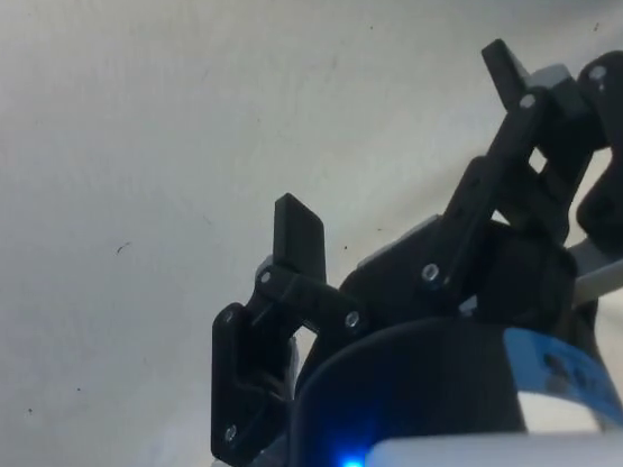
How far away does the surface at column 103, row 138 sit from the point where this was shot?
55.4 centimeters.
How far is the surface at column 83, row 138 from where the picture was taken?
I'd say 55.4 centimeters.
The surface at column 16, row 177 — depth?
It's roughly 56.7 centimeters from the lens.
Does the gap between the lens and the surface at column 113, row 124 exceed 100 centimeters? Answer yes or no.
no
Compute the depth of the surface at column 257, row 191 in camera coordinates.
The camera is 58.1 centimeters from the surface at column 257, row 191.
